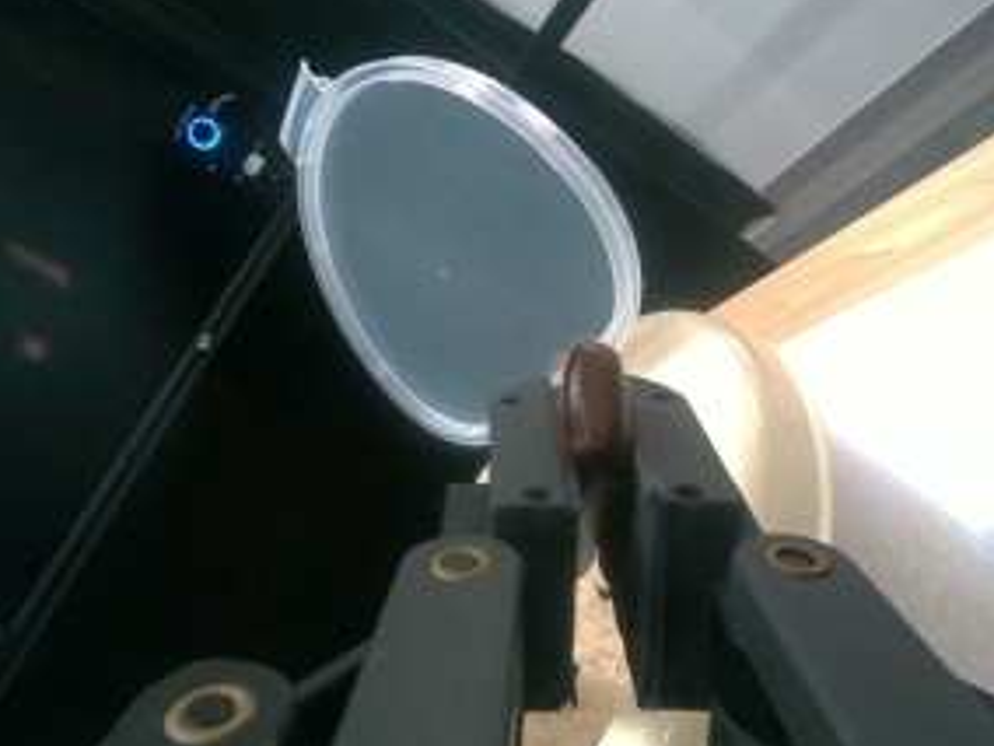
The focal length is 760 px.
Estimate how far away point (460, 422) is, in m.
0.32
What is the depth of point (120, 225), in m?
1.26
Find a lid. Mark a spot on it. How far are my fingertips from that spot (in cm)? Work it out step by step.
Where the fingertips would meet: at (573, 442), depth ≈ 11.2 cm
Lid: at (467, 225), depth ≈ 24.9 cm
Forward = object depth - fingertip depth = 24.9 - 11.2 = 13.7 cm
Right of the fingertips ≈ -2.4 cm
Down from the fingertips ≈ -6.3 cm
Distance = √(forward² + right² + down²) = √(13.7² + (-2.4)² + (-6.3)²) = 15.3 cm
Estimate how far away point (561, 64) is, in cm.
176.0
